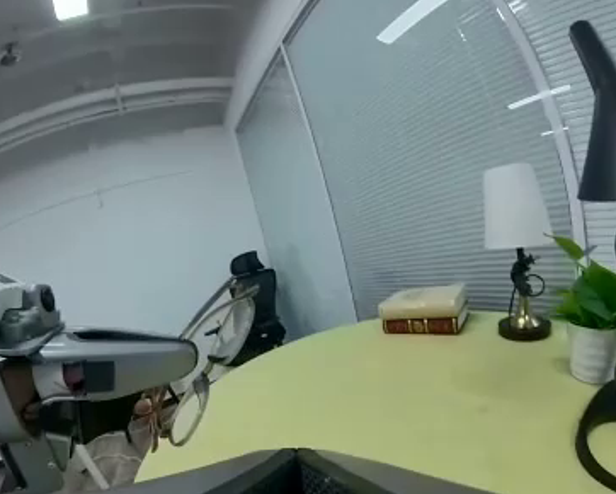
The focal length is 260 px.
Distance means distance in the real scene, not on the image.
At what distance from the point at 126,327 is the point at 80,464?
1.217 m

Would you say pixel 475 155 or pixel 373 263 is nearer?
pixel 475 155

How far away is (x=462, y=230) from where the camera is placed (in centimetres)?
87.3

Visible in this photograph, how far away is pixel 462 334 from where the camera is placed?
58.0 cm

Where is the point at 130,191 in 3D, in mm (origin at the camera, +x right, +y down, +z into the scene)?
(-1643, -596, 2185)

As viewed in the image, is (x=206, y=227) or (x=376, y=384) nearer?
(x=376, y=384)

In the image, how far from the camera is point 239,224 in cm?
254.5

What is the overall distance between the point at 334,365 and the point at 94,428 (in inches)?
21.29

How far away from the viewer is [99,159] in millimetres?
2115

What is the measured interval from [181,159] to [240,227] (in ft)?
3.012

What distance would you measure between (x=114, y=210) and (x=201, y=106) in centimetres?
144.3

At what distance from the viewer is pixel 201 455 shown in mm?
314

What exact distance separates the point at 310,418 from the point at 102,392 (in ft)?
1.210

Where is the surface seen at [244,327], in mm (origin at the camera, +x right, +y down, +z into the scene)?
(-49, 61, 186)

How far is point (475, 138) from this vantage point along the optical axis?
779mm

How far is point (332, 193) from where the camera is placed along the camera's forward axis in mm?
1477

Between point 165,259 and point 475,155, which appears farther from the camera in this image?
point 165,259

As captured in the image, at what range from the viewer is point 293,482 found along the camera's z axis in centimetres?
7.7

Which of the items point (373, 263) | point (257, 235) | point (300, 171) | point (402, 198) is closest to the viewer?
point (402, 198)

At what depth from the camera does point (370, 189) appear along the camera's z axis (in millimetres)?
1233

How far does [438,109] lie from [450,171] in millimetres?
226

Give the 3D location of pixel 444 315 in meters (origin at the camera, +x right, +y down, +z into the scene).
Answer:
(0.357, 0.163, 0.606)

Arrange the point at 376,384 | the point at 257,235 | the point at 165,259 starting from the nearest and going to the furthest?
the point at 376,384, the point at 165,259, the point at 257,235
